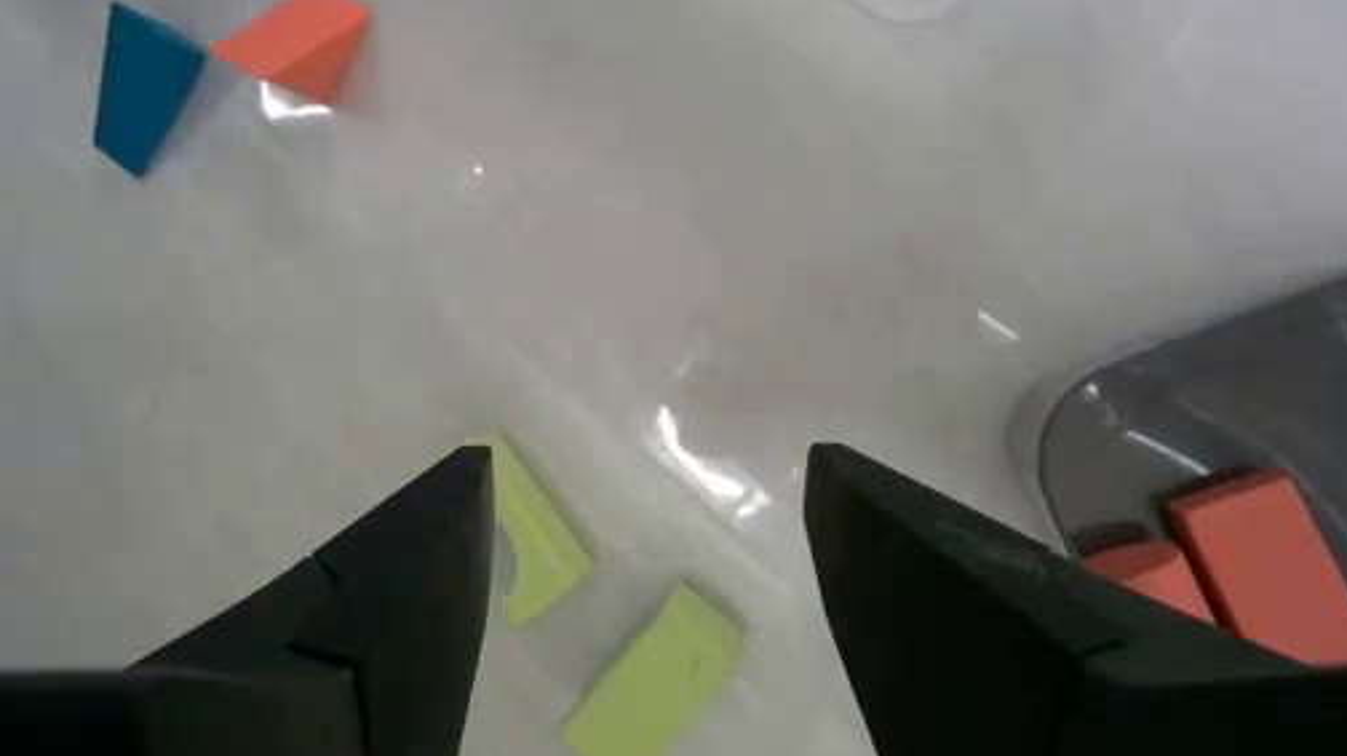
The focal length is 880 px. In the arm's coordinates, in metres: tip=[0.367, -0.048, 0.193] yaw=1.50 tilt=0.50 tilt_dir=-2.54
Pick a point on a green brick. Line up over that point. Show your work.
Green brick: pixel (653, 679)
Where the gripper would land: (805, 414)
Gap right in the image: about -0.046 m
Gap up in the image: about -0.084 m
Image right, in the arm's axes = (cos(yaw), sin(yaw)) = (cos(1.50), sin(1.50)) = (0.071, 0.997)
Image up, in the arm's axes = (-sin(yaw), cos(yaw)) = (-0.997, 0.071)
Move = gap right * image right + gap up * image up = -0.046 * (0.071, 0.997) + (-0.084) * (-0.997, 0.071) = (0.080, -0.052) m
Target = tip + move = (0.367, -0.048) + (0.080, -0.052) = (0.447, -0.100) m
Distance to move = sqrt(0.080^2 + (-0.052)^2) = 0.095 m
Lined up already (within 0.02 m)? 0.095 >= 0.02, so no
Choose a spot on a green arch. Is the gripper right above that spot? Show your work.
Green arch: pixel (533, 538)
Where the gripper would land: (805, 414)
Gap right in the image: about -0.085 m
Gap up in the image: about -0.040 m
Image right, in the arm's axes = (cos(yaw), sin(yaw)) = (cos(1.50), sin(1.50)) = (0.071, 0.997)
Image up, in the arm's axes = (-sin(yaw), cos(yaw)) = (-0.997, 0.071)
Move = gap right * image right + gap up * image up = -0.085 * (0.071, 0.997) + (-0.040) * (-0.997, 0.071) = (0.034, -0.088) m
Target = tip + move = (0.367, -0.048) + (0.034, -0.088) = (0.401, -0.136) m
Distance to move = sqrt(0.034^2 + (-0.088)^2) = 0.094 m
Lined up (within 0.02 m)? 0.094 >= 0.02, so no
